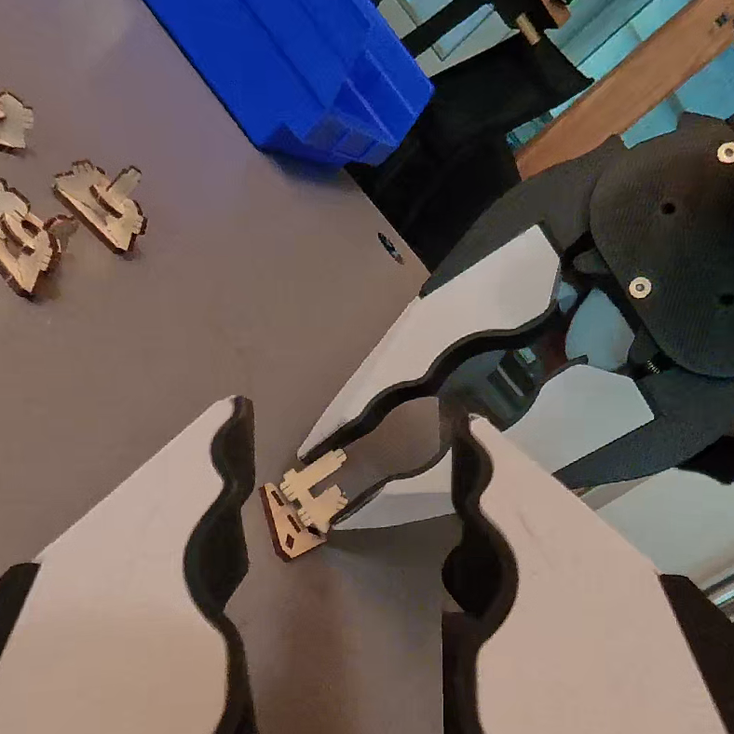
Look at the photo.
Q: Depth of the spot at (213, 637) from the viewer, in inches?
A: 3.1 inches
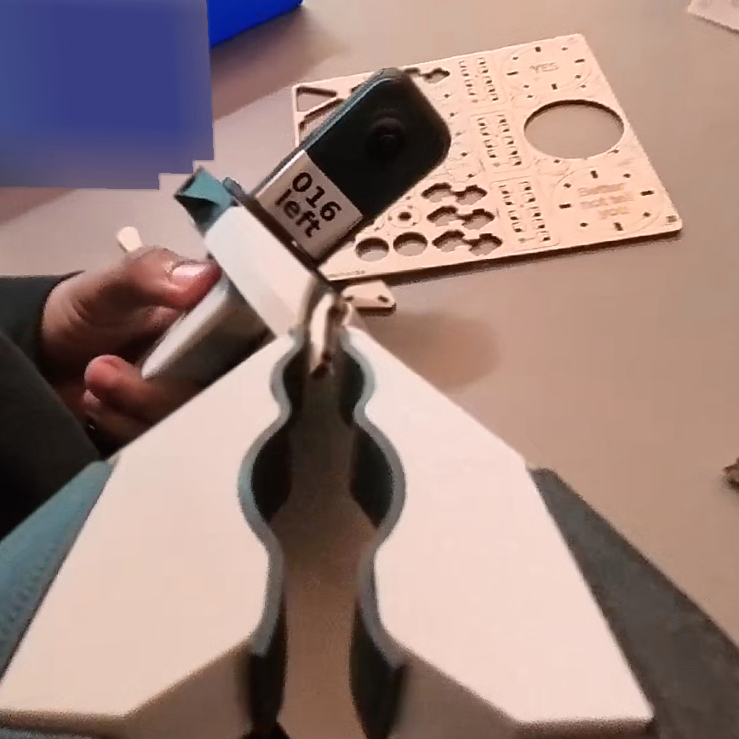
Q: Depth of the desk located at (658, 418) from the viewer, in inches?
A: 11.4 inches
